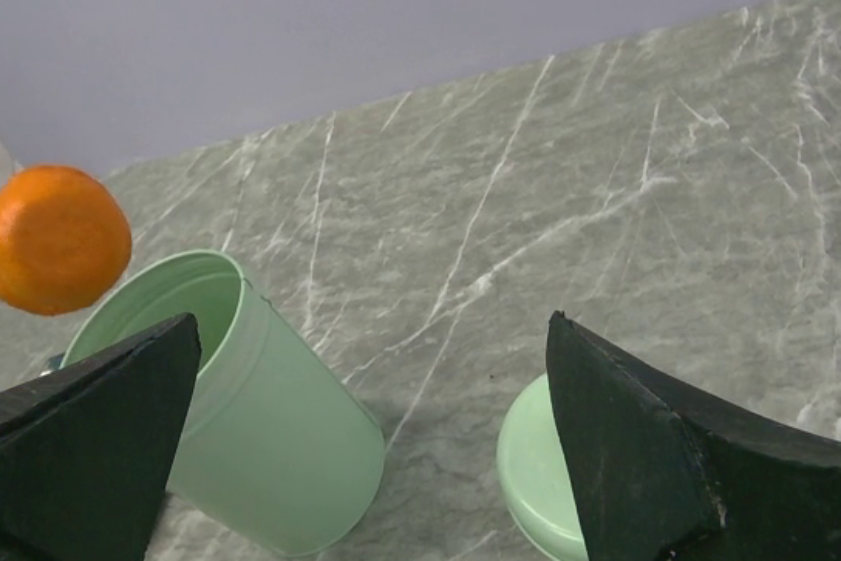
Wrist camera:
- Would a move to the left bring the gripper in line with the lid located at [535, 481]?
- No.
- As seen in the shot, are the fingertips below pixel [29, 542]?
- No.
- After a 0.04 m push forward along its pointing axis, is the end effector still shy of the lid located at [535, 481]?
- No.
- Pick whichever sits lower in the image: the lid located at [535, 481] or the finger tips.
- The lid located at [535, 481].
